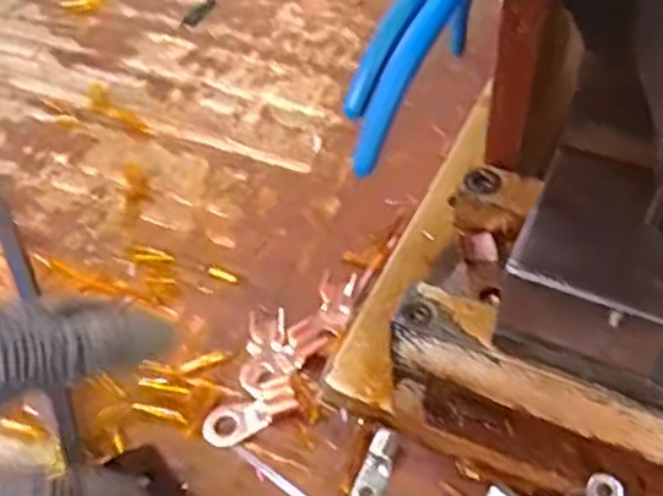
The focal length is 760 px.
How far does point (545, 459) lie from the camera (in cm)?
30.1

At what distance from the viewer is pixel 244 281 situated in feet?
1.269

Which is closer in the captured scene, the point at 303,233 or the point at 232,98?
the point at 303,233

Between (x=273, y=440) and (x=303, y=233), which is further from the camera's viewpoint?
(x=303, y=233)

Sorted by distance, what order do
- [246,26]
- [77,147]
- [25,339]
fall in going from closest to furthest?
1. [25,339]
2. [77,147]
3. [246,26]

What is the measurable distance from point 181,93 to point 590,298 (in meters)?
0.333

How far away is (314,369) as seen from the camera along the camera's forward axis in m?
0.346

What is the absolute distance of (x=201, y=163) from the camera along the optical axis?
1.459ft

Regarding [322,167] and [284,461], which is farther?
[322,167]

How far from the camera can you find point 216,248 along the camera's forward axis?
40.2cm

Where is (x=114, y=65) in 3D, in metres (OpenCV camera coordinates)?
(-0.142, -0.120, 0.503)

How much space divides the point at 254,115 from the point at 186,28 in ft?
0.348

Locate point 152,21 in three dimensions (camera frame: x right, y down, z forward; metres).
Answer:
(-0.124, -0.157, 0.531)

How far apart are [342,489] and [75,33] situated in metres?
0.377

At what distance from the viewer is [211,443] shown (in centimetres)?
33.1

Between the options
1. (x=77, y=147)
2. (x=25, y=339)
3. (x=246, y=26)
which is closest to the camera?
(x=25, y=339)

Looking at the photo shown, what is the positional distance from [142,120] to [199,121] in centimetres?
3.5

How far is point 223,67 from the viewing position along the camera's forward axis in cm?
49.7

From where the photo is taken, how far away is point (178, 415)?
33.6 cm

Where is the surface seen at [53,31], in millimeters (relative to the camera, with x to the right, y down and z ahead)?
(-193, -150, 533)

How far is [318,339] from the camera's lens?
35.4 cm

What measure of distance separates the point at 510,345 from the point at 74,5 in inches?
17.04

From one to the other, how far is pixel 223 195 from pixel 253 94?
0.280ft
